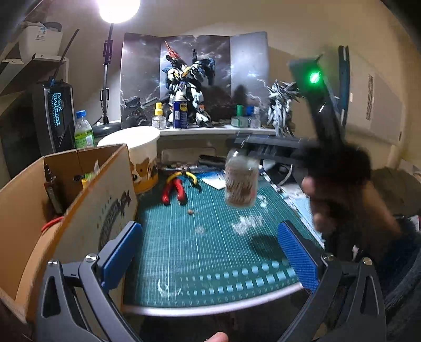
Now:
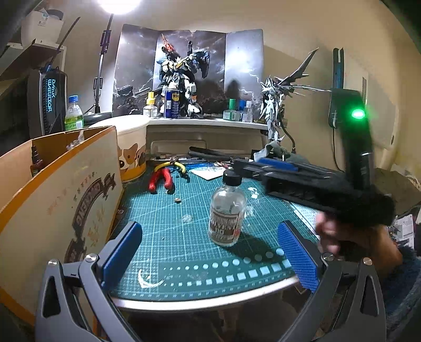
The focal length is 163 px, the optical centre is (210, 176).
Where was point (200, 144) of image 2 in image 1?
[210, 152]
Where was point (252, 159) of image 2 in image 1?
[261, 165]
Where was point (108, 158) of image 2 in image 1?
[122, 177]
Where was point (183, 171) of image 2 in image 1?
[195, 182]
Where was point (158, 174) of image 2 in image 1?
[170, 185]
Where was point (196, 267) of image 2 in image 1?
[209, 277]
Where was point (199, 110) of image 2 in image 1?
[207, 119]
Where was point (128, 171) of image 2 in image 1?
[141, 184]
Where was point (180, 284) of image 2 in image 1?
[195, 293]
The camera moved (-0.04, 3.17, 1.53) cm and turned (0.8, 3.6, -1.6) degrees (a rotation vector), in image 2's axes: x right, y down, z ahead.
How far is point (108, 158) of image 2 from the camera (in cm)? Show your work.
In image 1: (122, 177)
Lens distortion: too large to triangulate
Depth by eye ≈ 24.1 cm
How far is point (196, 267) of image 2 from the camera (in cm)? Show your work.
In image 1: (209, 277)
Lens distortion: too large to triangulate
Depth by eye ≈ 19.3 cm
